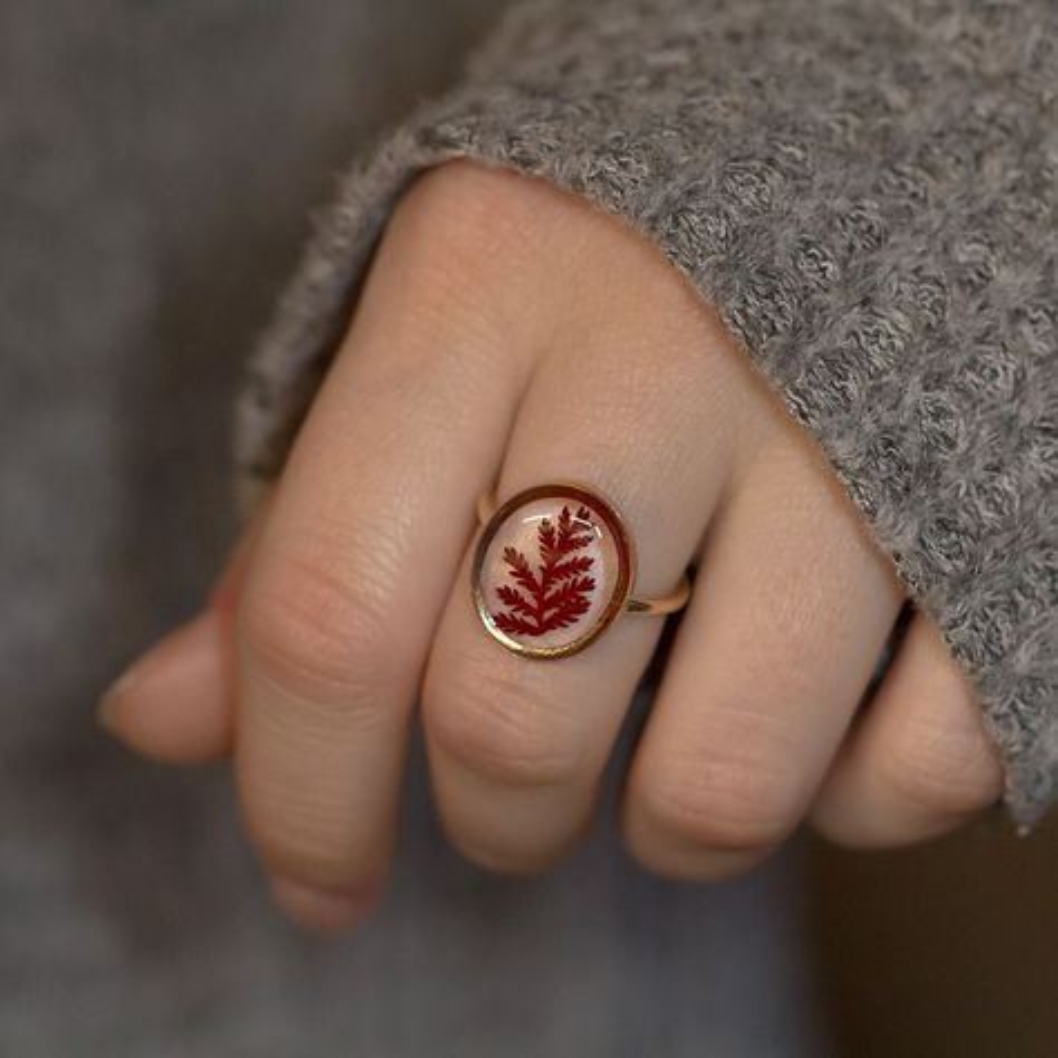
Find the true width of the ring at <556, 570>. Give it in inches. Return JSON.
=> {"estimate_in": 0.7}
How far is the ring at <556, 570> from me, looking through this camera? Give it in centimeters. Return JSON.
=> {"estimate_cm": 20.9}
